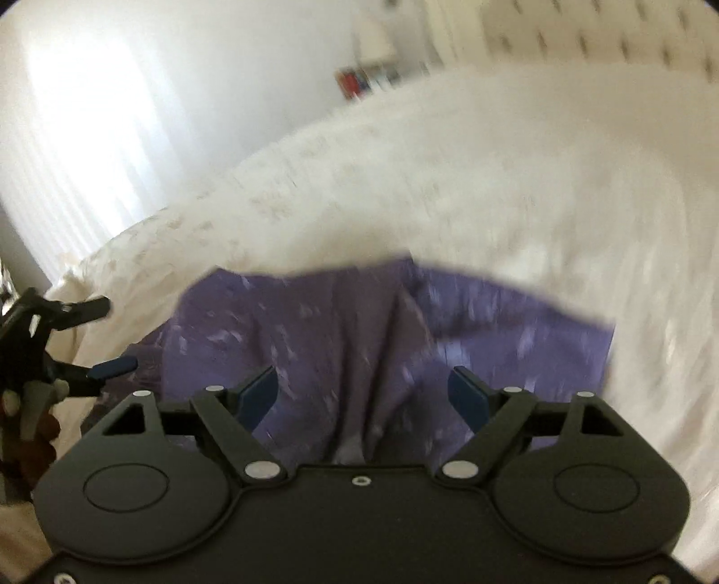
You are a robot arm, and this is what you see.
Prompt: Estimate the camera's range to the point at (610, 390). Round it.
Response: The point at (610, 390) is at a depth of 17 centimeters.

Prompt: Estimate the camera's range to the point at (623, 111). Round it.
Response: The point at (623, 111) is at a depth of 42 centimeters.

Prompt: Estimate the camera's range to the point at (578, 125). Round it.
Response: The point at (578, 125) is at a depth of 44 centimeters.

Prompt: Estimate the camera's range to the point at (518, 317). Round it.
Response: The point at (518, 317) is at a depth of 22 centimeters.

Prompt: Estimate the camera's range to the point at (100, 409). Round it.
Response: The point at (100, 409) is at a depth of 27 centimeters.

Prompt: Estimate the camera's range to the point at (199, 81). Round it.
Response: The point at (199, 81) is at a depth of 111 centimeters.

